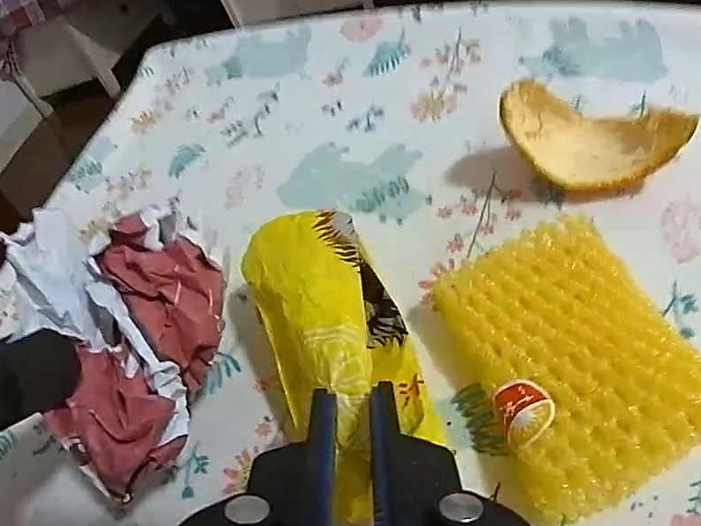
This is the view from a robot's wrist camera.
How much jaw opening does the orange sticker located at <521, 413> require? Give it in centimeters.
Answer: 1.4 centimeters
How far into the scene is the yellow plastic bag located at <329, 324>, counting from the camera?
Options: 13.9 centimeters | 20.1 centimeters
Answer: 13.9 centimeters
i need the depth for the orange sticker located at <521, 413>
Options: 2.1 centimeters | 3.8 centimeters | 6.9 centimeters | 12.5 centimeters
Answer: 12.5 centimeters
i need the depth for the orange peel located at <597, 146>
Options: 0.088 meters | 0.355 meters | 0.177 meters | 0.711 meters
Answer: 0.177 meters
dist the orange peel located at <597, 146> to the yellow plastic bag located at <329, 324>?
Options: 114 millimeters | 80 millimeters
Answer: 114 millimeters
